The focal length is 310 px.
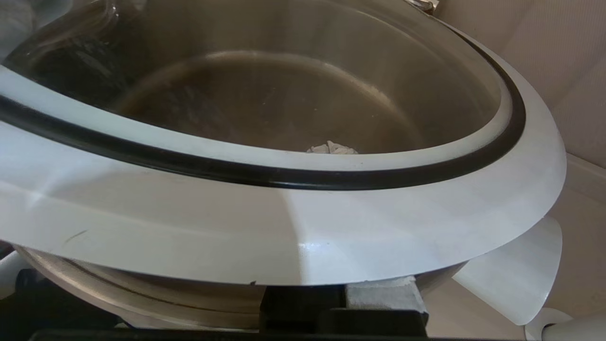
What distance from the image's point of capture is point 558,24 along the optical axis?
0.27 meters

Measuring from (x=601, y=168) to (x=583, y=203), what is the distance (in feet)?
0.14

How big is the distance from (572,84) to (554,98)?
18mm

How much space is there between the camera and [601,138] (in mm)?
302

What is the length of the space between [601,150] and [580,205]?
6.0cm

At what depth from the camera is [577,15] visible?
258mm

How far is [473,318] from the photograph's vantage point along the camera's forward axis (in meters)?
0.24

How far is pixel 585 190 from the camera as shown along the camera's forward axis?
32.2 centimetres

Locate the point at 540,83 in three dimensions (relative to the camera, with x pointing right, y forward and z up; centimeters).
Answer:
(24.0, 30.2, 9.1)

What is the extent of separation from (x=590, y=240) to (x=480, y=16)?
0.795 ft

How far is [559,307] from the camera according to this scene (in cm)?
24.5

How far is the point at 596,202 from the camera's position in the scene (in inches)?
12.50

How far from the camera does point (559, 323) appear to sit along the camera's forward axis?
0.759 ft

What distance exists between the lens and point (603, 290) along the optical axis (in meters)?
0.26

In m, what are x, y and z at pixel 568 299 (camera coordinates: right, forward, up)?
(0.221, 0.249, -0.105)

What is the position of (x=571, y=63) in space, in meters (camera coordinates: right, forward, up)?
(0.250, 0.279, 0.103)

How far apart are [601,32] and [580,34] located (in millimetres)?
13

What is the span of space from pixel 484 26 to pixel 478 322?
0.902 ft
